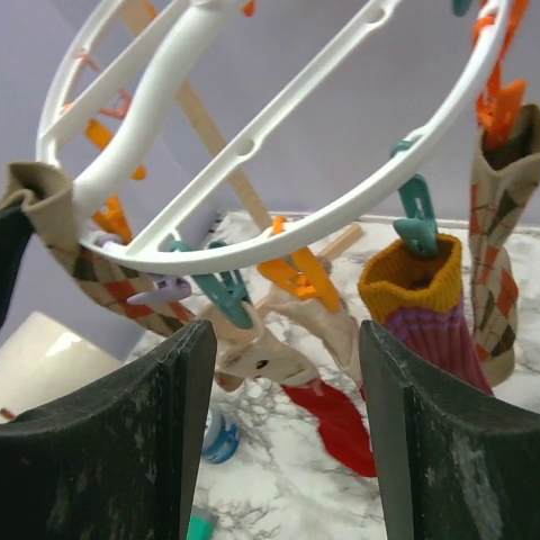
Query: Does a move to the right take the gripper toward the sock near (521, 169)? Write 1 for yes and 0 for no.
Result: 1
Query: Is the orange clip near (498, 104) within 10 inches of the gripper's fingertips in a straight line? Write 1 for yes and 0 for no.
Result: 1
